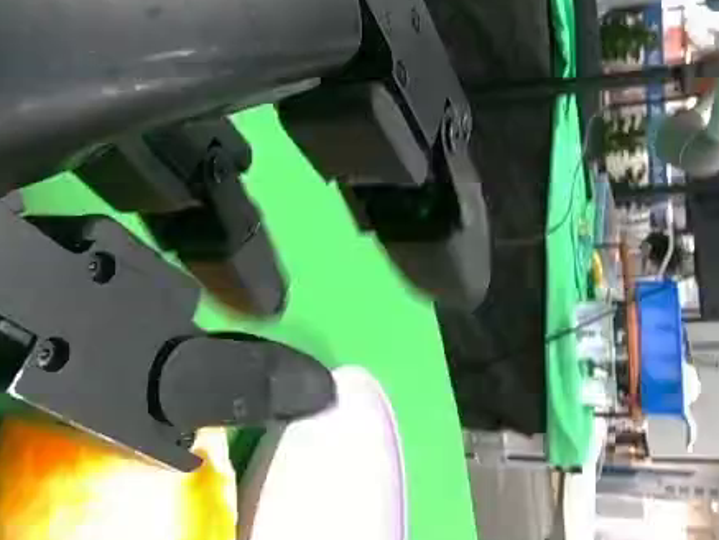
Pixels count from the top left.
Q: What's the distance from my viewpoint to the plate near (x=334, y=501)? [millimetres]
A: The distance from the camera to the plate near (x=334, y=501) is 381 mm.
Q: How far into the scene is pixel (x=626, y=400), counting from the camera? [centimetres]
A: Pixel (x=626, y=400) is at a depth of 119.6 cm.
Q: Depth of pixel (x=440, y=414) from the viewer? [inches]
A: Looking through the camera, pixel (x=440, y=414) is about 24.2 in away.
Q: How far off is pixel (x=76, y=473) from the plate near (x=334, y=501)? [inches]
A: The segment joining the plate near (x=334, y=501) and pixel (x=76, y=473) has a length of 9.2 in.
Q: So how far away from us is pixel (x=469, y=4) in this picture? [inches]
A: The estimated depth of pixel (x=469, y=4) from the camera is 34.8 in.
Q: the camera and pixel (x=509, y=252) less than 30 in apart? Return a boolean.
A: false
